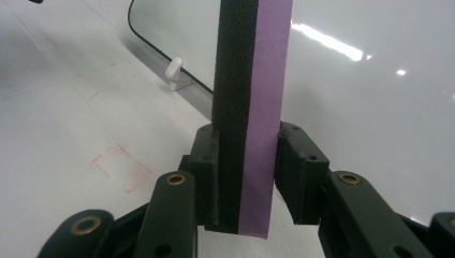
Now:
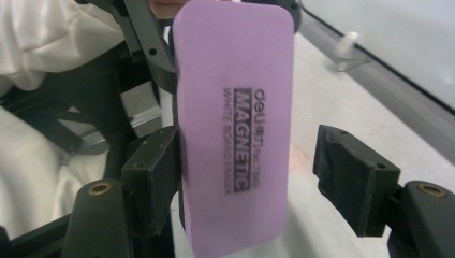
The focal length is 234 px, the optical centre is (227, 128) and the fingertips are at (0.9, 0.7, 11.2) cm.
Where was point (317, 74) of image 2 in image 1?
[153, 93]
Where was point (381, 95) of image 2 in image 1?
[205, 111]
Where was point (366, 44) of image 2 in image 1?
[189, 69]
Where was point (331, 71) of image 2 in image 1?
[164, 90]
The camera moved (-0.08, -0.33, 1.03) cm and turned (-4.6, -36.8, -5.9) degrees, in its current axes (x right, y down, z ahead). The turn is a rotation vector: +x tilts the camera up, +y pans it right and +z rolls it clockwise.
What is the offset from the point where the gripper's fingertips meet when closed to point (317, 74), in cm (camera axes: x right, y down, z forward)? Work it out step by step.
In image 1: (153, 93)
Lens distortion: small
With the camera's turn undone = (153, 93) rotated by (4.6, 36.8, 5.9) degrees = (314, 73)
Disparity in x = 314 - 317 = -3 px, too small to triangulate
Depth: about 23.1 cm
Right of the camera = (x - centre x) * depth / focal length = (317 - 227) * 23.1 / 234 = 8.9 cm
Down from the camera = (y - centre y) * depth / focal length = (74 - 128) * 23.1 / 234 = -5.3 cm
From the fingertips = (right, down, depth) - fingertips = (8.9, -5.3, 23.1) - (0.9, 0.7, 11.2) = (8.0, -6.0, 11.9) cm
If I closed now, would that point be between the fingertips? no
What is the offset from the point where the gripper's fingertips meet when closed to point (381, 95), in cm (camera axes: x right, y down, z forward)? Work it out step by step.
In image 1: (205, 111)
Lens distortion: small
With the camera's turn undone = (205, 111) rotated by (4.6, 36.8, 5.9) degrees = (374, 93)
Disparity in x = 374 - 381 = -7 px, too small to triangulate
Depth: about 19.2 cm
Right of the camera: about 12.8 cm
Down from the camera: about -2.8 cm
From the fingertips = (right, down, depth) - fingertips = (12.8, -2.8, 19.2) - (0.9, 0.7, 11.2) = (11.9, -3.5, 8.0) cm
If I closed now, would that point be between the fingertips? no
